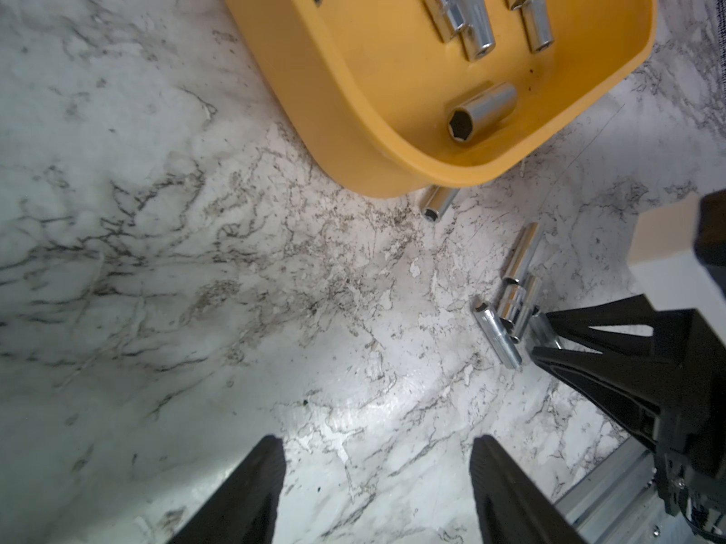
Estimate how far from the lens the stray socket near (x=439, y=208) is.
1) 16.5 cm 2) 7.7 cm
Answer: 1) 16.5 cm
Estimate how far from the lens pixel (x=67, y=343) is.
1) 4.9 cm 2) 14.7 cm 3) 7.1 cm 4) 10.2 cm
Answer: 4) 10.2 cm
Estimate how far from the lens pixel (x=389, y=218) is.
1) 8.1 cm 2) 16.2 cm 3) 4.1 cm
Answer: 2) 16.2 cm
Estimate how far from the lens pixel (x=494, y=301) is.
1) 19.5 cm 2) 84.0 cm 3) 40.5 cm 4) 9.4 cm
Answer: 1) 19.5 cm
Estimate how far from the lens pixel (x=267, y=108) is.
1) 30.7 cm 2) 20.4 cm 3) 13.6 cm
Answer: 3) 13.6 cm
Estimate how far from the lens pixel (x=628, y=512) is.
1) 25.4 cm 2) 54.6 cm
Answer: 1) 25.4 cm
